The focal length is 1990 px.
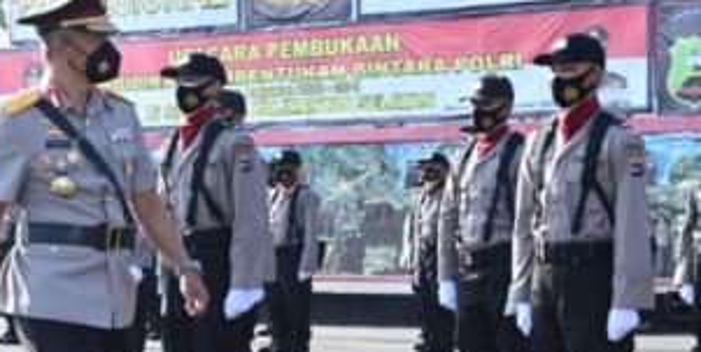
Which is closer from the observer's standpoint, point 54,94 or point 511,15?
point 54,94

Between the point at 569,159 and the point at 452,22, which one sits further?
the point at 452,22

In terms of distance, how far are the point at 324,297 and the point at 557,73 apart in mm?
20605

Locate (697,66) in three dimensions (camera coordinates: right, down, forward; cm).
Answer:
(429, -135, 2497)

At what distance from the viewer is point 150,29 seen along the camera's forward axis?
31538 millimetres

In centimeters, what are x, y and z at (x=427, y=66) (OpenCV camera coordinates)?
(107, -153, 2799)

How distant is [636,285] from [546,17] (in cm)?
1874

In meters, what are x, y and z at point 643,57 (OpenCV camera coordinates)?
(3.69, -1.49, 25.37)

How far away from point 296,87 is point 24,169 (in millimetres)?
22790

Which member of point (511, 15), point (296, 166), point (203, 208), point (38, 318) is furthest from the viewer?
point (511, 15)

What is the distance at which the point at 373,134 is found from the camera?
28.3 meters

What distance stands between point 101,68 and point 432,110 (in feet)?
69.5

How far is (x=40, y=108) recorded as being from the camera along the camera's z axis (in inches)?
269

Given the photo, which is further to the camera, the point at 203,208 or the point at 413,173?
the point at 413,173

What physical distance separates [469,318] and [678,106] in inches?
561

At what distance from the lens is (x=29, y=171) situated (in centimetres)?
676

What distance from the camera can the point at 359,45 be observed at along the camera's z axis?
94.0 ft

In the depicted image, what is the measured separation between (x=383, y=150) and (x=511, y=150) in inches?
678

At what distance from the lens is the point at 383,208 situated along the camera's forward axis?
1108 inches

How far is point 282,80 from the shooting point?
97.3 ft

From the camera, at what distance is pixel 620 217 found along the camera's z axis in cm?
831

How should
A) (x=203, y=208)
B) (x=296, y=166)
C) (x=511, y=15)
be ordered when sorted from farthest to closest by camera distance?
(x=511, y=15) > (x=296, y=166) > (x=203, y=208)

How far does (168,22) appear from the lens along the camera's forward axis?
31.3 metres
